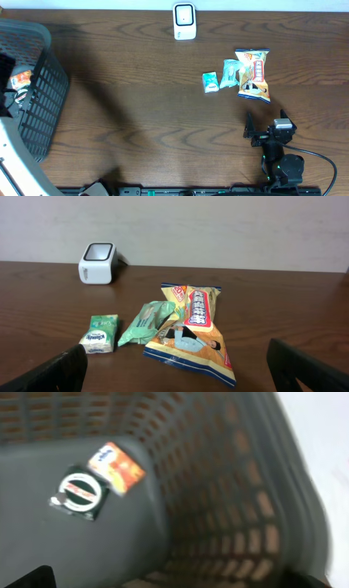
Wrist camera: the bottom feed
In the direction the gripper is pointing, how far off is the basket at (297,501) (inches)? 5.4 inches
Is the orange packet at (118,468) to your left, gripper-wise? yes
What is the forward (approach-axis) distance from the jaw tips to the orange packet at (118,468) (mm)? 326 millimetres
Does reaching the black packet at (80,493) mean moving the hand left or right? left
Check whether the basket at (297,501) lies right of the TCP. yes
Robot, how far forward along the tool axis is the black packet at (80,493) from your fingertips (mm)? 283 millimetres
